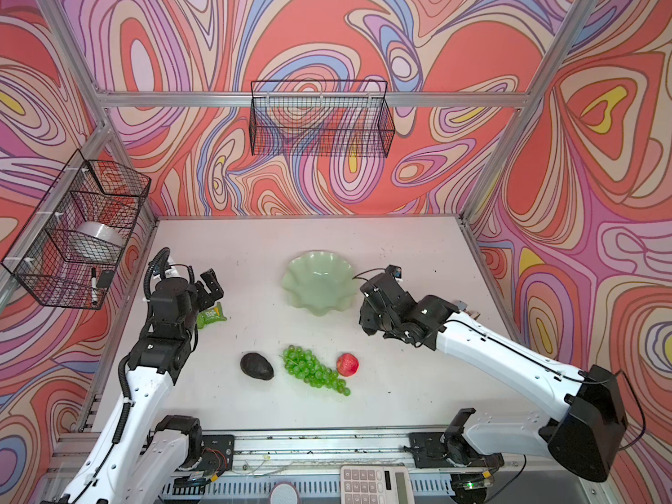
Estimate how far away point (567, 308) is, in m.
0.81
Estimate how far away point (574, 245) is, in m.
0.79
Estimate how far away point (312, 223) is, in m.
1.28
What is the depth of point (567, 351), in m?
0.80
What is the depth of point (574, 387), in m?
0.43
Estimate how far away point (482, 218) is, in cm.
120.1
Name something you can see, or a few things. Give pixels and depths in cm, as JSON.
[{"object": "green grape bunch", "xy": [301, 362], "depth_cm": 82.7}, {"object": "red apple", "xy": [347, 364], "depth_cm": 83.4}]
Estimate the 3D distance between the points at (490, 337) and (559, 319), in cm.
50.7
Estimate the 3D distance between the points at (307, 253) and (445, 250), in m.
0.49
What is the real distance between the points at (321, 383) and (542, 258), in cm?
68.8
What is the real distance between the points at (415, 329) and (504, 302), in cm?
70.2
